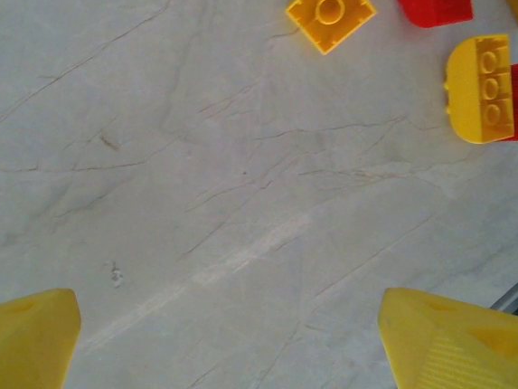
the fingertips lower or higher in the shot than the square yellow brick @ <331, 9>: lower
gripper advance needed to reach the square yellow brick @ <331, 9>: 5 inches
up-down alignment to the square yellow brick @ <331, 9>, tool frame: 3 inches up
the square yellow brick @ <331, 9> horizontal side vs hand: right
